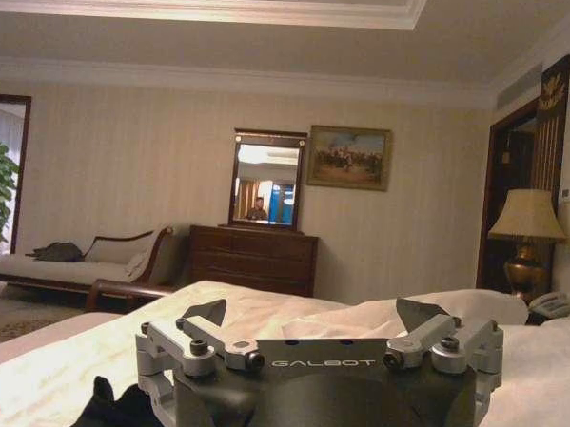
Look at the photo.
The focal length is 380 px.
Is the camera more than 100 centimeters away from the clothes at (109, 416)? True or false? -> false
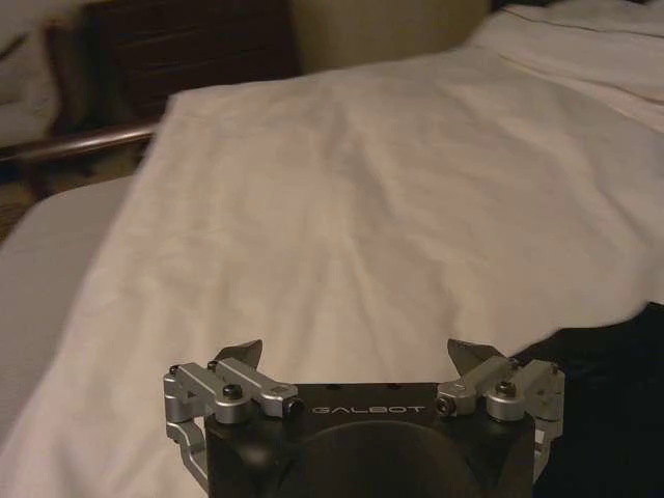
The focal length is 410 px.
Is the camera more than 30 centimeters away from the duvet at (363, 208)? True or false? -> true
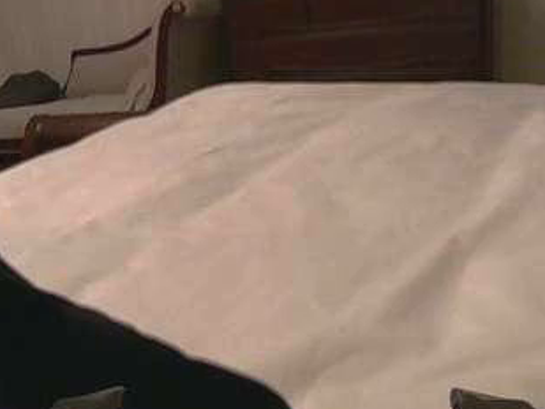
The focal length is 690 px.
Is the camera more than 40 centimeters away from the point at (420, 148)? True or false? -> true
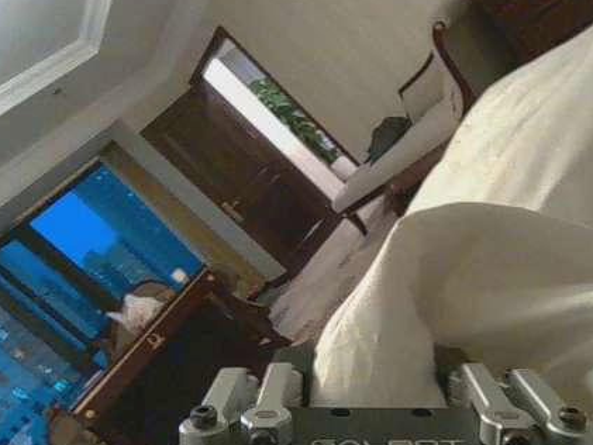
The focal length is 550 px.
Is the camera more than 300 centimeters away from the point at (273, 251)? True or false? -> true
